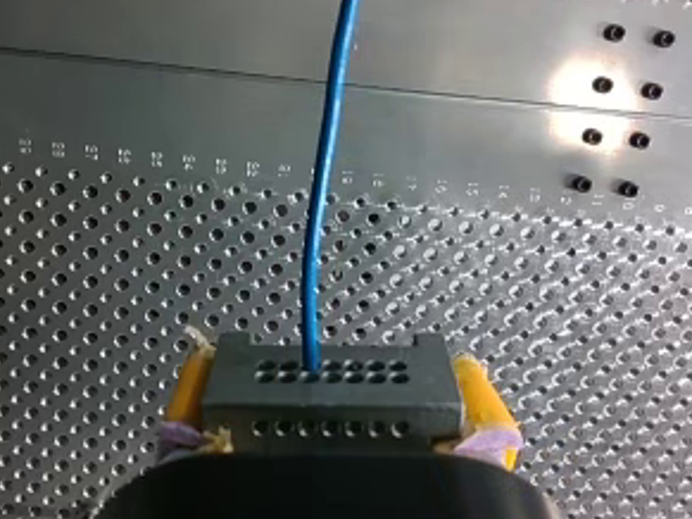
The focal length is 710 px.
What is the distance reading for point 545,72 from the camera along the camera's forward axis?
0.436 m

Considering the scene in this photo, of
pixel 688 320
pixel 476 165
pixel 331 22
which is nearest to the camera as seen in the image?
pixel 331 22

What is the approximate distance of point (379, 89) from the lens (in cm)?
43.7

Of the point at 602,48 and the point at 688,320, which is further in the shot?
the point at 688,320

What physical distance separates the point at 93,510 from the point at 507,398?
0.309m

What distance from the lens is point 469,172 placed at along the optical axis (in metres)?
0.453

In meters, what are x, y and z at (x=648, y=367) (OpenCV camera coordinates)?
(0.207, 0.074, 0.498)

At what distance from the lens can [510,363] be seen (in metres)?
0.494

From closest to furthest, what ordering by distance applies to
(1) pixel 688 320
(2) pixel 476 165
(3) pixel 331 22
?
(3) pixel 331 22 < (2) pixel 476 165 < (1) pixel 688 320

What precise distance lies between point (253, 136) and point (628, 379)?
304 millimetres

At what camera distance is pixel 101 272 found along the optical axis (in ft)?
1.517

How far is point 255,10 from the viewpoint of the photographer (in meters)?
0.419

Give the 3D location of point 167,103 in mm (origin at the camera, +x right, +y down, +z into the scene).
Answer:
(-108, -94, 433)

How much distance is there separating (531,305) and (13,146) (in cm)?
34.7

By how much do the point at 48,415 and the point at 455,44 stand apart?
0.365m

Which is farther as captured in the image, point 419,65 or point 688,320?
point 688,320

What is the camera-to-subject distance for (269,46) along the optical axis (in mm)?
425

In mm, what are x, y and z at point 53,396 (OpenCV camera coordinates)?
(-201, 94, 487)

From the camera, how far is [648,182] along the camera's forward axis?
45.9cm

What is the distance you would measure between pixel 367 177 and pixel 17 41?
0.729 ft

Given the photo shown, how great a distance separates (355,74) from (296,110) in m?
0.042

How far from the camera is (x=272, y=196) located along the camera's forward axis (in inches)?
17.81
